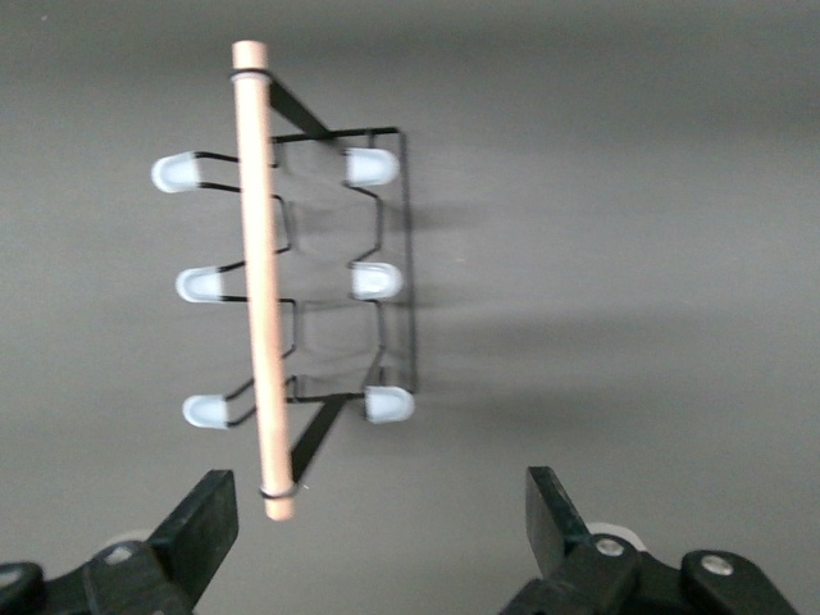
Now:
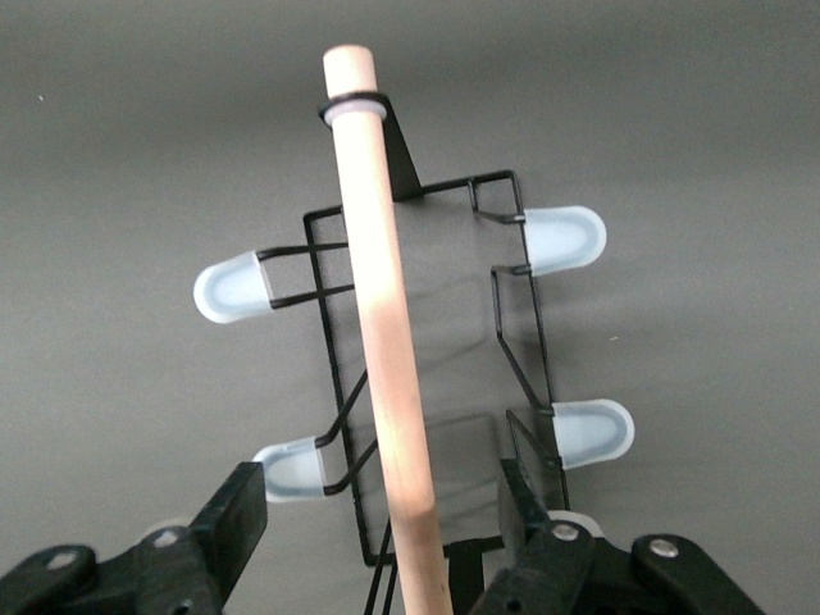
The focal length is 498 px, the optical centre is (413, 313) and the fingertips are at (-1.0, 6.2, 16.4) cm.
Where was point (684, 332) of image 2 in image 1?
[511, 260]
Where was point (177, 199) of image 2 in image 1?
[150, 115]
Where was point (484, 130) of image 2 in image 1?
[382, 94]
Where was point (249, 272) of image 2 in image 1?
[190, 163]
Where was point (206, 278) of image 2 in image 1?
[162, 164]
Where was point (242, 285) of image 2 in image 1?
[185, 171]
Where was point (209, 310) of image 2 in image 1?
[162, 184]
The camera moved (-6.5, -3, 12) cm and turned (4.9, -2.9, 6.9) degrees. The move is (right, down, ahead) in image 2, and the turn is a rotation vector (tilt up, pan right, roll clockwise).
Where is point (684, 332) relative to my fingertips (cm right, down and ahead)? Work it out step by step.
Match in image 1: (511, 260)
Lens distortion: small
Without the rotation = (511, 260) rotated by (-4.9, 2.9, -6.9) degrees = (532, 289)
Disparity in x = 532 - 684 = -152 px
Pixels from centre = 532 - 413 = 119 px
Depth = (focal length * move right - pixels from centre * move ahead) / disparity = (498 * (-6.5) - 119 * 12) / (-152) = (-3237 - 1428) / (-152) = -4665 / (-152) = 30.7 cm
Right of the camera = (x - centre x) * depth / focal length = (684 - 413) * 30.7 / 498 = 16.7 cm
Down from the camera = (y - centre y) * depth / focal length = (332 - 313) * 30.7 / 498 = 1.2 cm
Offset = (right, down, depth) - fingertips = (16.7, 1.2, 30.7) - (-1.0, 6.2, 16.4) = (17.7, -5.0, 14.3) cm
If I closed now, would that point be between the fingertips? no
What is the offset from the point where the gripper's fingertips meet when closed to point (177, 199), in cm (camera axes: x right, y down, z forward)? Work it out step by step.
Match in image 1: (150, 115)
Lens distortion: small
Without the rotation = (150, 115) rotated by (-4.9, 2.9, -6.9) degrees = (170, 196)
Disparity in x = 170 - 177 = -7 px, too small to triangulate
Estimated depth ≈ 31.9 cm
Right of the camera ≈ -15.3 cm
Down from the camera ≈ -7.4 cm
Offset = (right, down, depth) - fingertips = (-15.3, -7.4, 31.9) - (-1.0, 6.2, 16.4) = (-14.3, -13.6, 15.5) cm
If I closed now, would that point be between the fingertips? no
